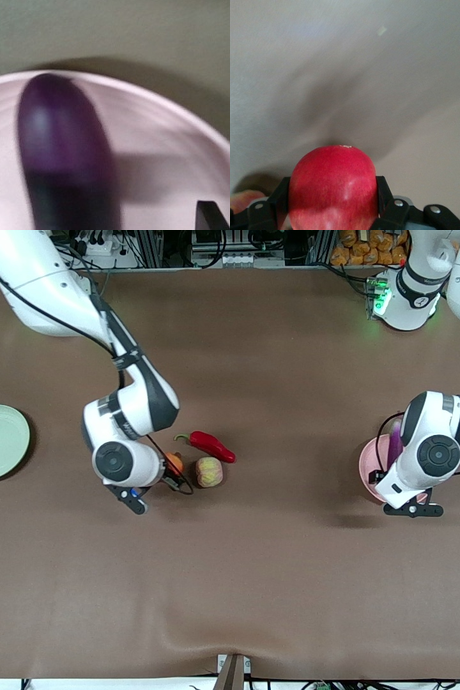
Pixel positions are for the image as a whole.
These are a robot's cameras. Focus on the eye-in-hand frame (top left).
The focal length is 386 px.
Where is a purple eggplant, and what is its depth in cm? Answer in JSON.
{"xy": [64, 192], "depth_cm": 13.6}
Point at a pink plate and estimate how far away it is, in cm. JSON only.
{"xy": [183, 153], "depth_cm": 16.7}
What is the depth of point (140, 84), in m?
0.171
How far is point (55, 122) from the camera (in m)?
0.132
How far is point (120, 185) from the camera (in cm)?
18.1
